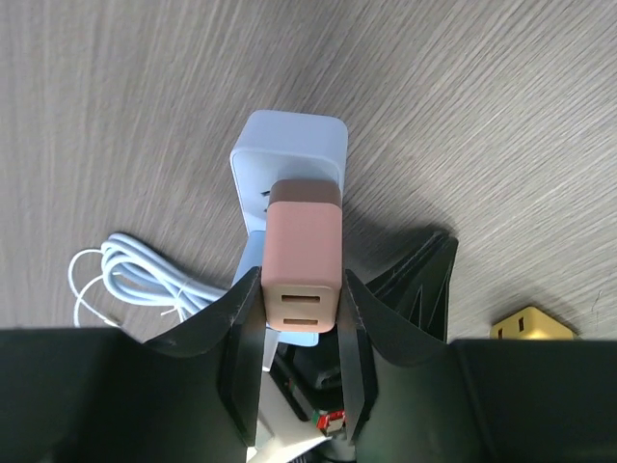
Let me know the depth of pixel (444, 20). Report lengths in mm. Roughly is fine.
170mm.
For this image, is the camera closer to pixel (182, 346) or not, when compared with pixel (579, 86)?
Yes.
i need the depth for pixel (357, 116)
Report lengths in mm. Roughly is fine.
211mm.
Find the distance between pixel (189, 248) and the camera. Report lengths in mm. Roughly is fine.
335mm.
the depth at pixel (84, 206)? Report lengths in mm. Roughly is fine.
349mm.
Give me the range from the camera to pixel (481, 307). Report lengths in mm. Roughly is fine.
268mm.
